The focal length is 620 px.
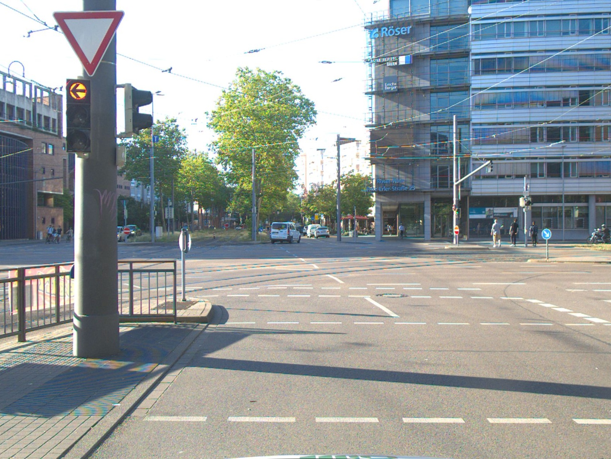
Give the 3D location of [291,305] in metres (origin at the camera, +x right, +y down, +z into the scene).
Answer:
(-0.27, 1.44, 12.36)

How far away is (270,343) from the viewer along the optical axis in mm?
8277

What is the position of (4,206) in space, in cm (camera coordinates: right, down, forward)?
(-3502, -258, 7237)

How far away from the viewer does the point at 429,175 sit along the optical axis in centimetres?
6272

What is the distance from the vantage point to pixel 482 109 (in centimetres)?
6024

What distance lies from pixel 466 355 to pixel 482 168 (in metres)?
55.3

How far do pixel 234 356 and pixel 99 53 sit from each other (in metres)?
3.80

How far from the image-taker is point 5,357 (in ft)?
24.3

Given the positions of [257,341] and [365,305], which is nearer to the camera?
[257,341]

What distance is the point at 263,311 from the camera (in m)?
11.5

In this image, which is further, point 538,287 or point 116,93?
point 538,287

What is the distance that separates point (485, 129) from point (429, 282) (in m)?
46.3

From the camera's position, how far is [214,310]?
1124 cm

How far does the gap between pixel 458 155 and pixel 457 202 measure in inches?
207

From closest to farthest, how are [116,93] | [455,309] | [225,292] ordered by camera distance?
[116,93] < [455,309] < [225,292]

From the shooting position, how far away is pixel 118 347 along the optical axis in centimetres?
751

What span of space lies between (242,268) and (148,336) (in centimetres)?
1507

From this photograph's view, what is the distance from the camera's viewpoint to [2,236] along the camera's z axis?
71.8 meters

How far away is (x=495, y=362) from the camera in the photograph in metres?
7.22

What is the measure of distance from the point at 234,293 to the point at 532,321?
6902 mm

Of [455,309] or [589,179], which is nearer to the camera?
[455,309]

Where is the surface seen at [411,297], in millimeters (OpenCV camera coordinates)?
(2376, 1450, 13758)

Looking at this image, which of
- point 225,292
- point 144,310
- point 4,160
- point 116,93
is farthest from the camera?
point 4,160
